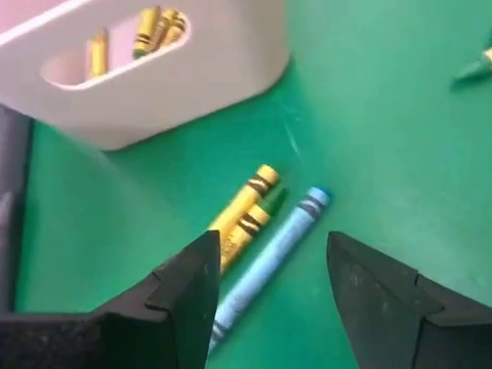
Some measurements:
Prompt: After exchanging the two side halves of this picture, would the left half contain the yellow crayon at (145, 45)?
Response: No

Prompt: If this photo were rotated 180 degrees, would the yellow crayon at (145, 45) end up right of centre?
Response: Yes

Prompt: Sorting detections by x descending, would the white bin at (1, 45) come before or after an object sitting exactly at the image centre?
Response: After

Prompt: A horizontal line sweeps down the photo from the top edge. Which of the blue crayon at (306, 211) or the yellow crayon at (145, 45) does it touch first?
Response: The yellow crayon

